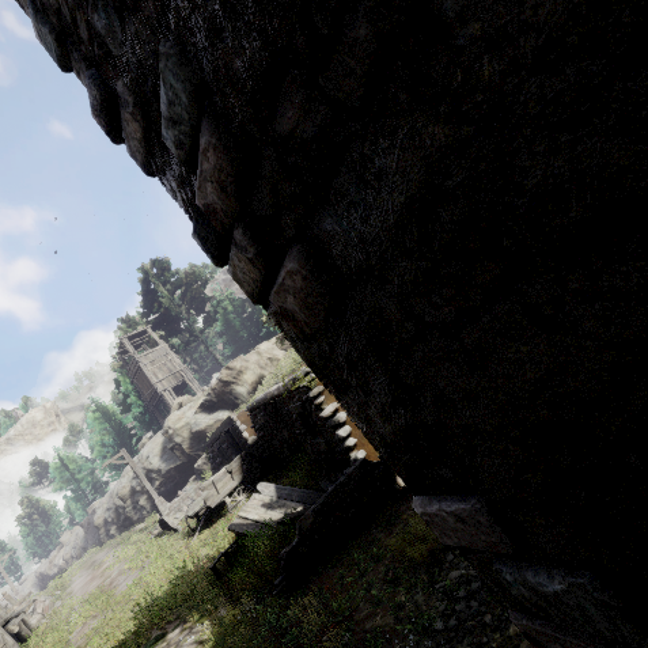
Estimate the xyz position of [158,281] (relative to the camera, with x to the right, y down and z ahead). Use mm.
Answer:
(-17131, -4240, 43641)

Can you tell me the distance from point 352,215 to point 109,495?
155ft

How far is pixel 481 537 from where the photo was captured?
8.22 ft

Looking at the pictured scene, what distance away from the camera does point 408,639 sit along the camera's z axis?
481 centimetres

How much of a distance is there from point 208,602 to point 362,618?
4821 millimetres

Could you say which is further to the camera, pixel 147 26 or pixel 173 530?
pixel 173 530

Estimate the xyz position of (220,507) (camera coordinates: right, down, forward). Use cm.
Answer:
(-379, 671, 1536)

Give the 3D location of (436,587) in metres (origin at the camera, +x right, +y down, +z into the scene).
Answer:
(1.39, 3.30, 5.43)

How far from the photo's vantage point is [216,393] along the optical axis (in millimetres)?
27972

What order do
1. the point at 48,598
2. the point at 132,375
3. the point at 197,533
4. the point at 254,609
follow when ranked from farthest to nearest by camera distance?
the point at 132,375
the point at 48,598
the point at 197,533
the point at 254,609

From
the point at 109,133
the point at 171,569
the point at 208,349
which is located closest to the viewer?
the point at 109,133

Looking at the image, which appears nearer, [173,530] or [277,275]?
[277,275]

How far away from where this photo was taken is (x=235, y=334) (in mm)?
50339

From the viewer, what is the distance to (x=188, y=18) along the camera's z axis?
2071mm

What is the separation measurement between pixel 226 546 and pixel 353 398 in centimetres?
1058

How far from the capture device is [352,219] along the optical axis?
1.97m

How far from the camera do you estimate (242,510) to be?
10861 millimetres

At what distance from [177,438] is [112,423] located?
99.3ft

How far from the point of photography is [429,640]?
476cm

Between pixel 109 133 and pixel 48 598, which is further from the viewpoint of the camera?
pixel 48 598

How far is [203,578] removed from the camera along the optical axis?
10494 millimetres

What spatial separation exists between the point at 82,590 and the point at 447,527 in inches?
916

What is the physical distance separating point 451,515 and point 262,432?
49.2ft
